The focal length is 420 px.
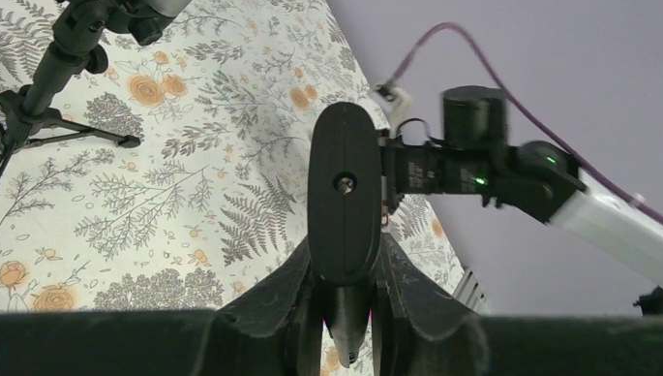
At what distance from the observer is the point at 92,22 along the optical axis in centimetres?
25.1

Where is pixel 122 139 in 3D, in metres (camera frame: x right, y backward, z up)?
(-0.213, -0.439, 0.050)

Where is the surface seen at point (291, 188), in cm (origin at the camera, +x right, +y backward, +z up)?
(-5.7, -61.4, -0.1)

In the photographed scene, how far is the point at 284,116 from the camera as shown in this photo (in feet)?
2.16

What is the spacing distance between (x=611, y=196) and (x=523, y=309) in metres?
0.57

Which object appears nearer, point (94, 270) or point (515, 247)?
point (94, 270)

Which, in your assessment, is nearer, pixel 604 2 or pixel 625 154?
pixel 604 2

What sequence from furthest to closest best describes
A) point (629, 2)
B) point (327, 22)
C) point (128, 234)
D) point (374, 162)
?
point (327, 22)
point (629, 2)
point (128, 234)
point (374, 162)

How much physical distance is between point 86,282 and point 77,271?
0.01 meters

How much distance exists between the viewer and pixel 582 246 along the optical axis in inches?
30.85

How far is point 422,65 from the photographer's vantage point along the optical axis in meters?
0.84

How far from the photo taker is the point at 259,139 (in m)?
0.60

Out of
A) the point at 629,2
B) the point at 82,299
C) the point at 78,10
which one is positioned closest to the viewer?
the point at 78,10

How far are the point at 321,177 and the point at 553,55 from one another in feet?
2.52

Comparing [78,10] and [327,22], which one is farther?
[327,22]

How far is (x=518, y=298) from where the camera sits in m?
0.89

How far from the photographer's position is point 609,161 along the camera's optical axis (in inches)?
27.88

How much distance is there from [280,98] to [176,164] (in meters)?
0.23

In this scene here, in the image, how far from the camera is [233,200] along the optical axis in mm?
533

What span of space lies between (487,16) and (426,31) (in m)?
0.12

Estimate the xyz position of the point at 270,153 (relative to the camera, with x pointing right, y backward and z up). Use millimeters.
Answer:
(-87, -608, 49)

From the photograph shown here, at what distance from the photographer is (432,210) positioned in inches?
35.32

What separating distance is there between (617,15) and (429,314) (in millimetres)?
777
